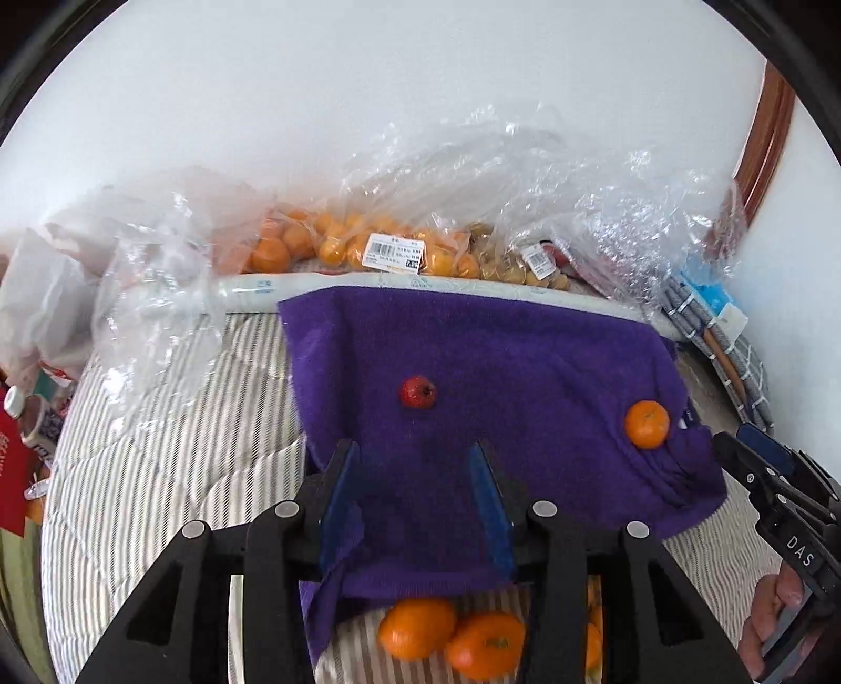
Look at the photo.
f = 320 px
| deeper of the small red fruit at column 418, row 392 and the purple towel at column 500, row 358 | purple towel |
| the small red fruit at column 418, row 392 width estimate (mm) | 24 |
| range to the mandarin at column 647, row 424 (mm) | 206 |
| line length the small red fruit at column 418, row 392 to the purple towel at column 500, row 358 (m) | 0.087 |
